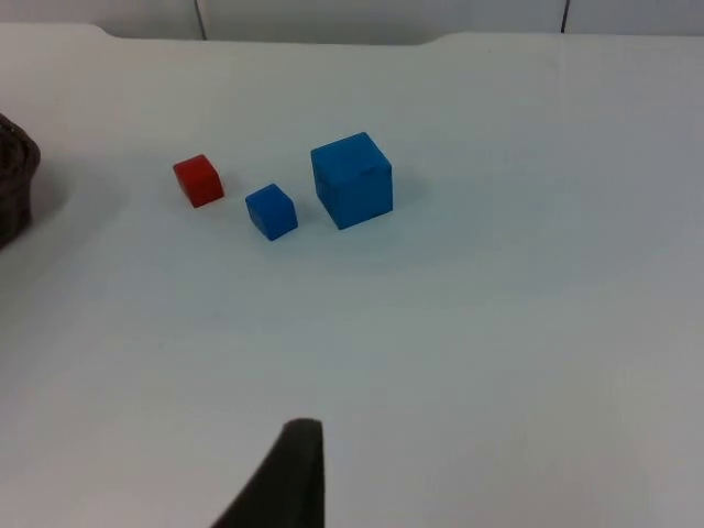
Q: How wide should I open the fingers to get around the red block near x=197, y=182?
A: Approximately 3.2 cm.
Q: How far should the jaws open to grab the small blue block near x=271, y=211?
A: roughly 3.8 cm
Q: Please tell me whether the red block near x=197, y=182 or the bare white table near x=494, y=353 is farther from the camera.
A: The red block is the farther one.
